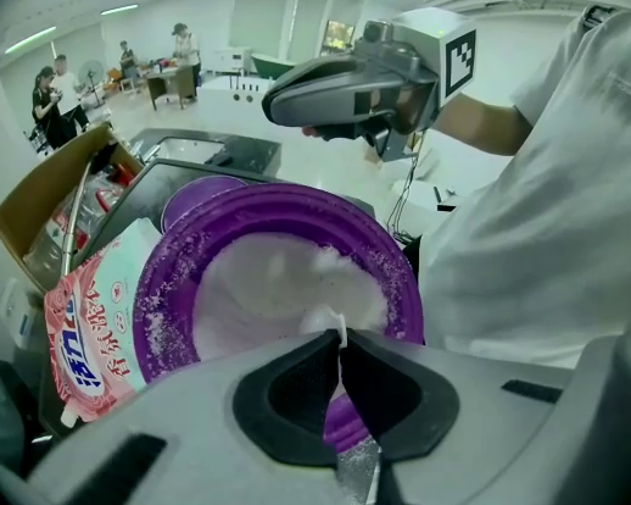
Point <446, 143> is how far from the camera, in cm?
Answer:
That's 167 centimeters.
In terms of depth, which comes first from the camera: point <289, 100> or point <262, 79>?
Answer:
Point <289, 100> is in front.
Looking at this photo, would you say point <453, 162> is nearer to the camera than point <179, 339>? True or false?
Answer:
False
